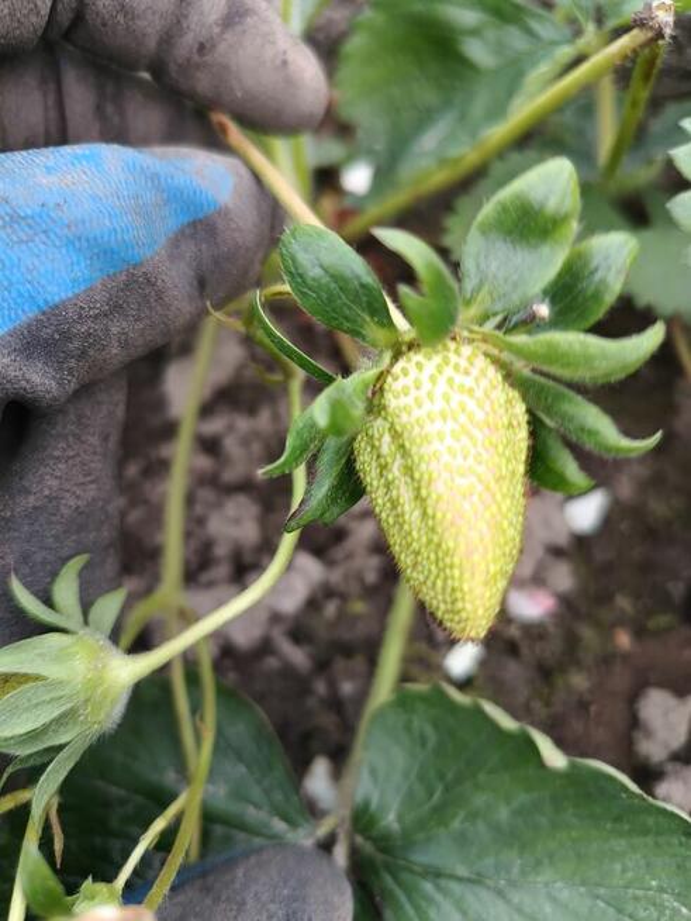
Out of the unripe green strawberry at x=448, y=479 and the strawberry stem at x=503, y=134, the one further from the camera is the strawberry stem.
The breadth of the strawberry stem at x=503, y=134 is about 0.003m.
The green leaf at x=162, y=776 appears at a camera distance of 0.246m.
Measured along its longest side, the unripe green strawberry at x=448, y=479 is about 0.034m.
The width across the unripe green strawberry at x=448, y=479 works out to 0.018m.
